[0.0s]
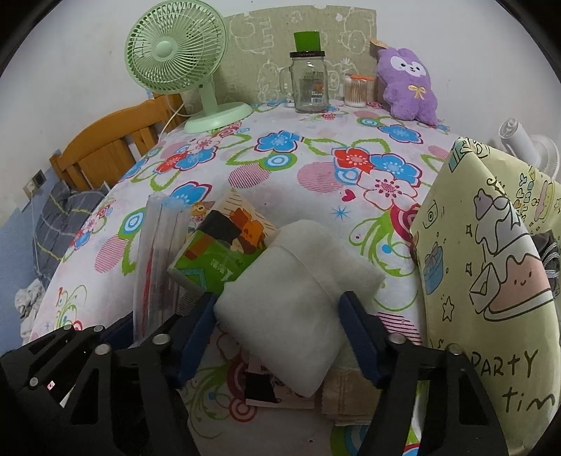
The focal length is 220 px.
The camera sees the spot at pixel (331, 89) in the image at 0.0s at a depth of 18in.
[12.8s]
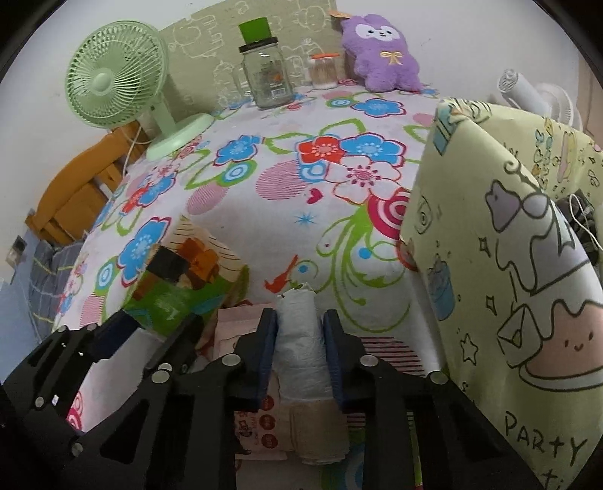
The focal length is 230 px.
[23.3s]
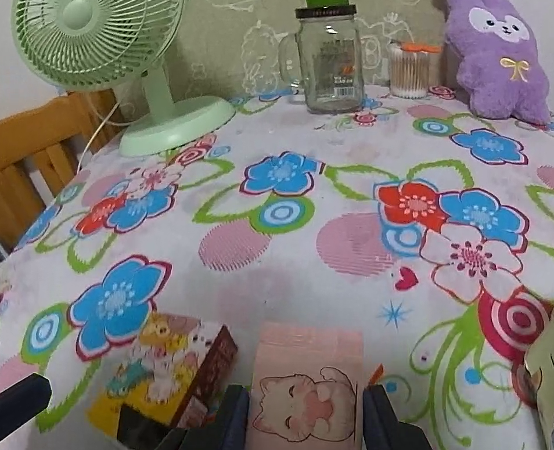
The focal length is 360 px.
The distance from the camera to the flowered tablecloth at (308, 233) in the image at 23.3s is 10in.
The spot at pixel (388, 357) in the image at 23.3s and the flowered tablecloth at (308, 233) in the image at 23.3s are 4in apart.
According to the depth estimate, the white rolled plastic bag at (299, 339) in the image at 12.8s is 4in from the camera.
